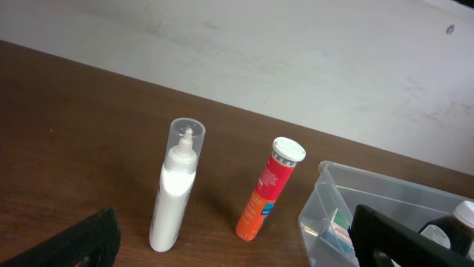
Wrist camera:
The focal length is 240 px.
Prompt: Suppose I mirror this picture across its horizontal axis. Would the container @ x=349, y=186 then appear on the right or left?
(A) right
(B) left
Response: A

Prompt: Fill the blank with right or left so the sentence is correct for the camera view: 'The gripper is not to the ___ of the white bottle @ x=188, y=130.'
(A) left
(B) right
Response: A

